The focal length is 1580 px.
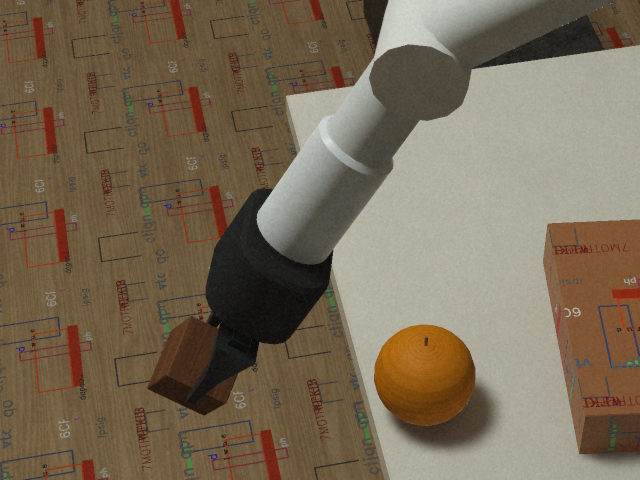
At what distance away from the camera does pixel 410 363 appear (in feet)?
4.09

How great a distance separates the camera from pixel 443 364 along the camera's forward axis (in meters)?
1.25

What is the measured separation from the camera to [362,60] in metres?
2.85

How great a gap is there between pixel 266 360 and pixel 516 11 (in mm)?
1633

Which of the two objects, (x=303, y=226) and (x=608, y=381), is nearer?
(x=303, y=226)

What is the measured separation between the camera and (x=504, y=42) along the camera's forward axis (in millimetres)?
798

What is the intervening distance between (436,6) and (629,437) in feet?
1.80

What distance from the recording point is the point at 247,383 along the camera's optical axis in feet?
7.70

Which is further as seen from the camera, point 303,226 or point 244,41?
point 244,41

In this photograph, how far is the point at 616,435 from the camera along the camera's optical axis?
4.114ft

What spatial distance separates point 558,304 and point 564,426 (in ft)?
0.36

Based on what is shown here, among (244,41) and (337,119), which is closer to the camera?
(337,119)

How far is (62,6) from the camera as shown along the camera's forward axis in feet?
9.77

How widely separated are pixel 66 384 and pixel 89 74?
27.84 inches

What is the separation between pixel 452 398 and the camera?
4.102 ft

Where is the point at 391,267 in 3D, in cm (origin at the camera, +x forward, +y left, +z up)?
(141.6, -6.4, -2.5)

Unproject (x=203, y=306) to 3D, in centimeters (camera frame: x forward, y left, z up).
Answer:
(245.3, 18.0, -10.3)
